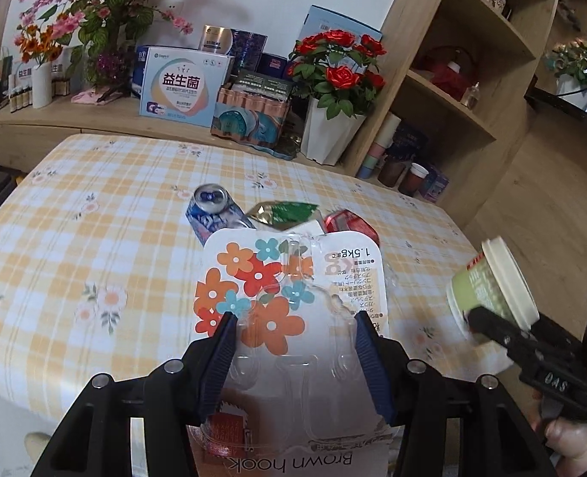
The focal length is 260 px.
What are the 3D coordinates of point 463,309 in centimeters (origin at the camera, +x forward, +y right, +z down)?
(17.0, 13.4, 5.5)

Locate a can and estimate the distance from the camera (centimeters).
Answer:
[214, 212], 37.2 centimeters

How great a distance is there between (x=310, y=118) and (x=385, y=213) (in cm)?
34.5

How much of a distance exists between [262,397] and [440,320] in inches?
16.03

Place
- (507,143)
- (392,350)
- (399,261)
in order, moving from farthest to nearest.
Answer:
(507,143)
(399,261)
(392,350)

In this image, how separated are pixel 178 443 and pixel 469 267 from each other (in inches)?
8.79

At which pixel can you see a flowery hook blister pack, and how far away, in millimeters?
(291, 306), 136 millimeters

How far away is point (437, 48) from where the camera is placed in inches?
27.00

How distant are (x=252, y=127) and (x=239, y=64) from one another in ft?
0.894

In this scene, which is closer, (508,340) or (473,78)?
(508,340)

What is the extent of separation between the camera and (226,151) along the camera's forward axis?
1.925 ft

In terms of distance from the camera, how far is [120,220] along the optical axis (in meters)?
0.324

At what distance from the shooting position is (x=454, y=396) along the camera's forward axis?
5.9 cm

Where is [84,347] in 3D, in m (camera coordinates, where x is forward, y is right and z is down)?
(0.185, -0.211, 0.107)

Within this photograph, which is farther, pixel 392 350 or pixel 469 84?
pixel 469 84

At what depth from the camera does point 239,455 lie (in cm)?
8.8

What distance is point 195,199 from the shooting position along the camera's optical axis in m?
0.367

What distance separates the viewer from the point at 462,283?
17.9cm

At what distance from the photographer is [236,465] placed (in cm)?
8.6
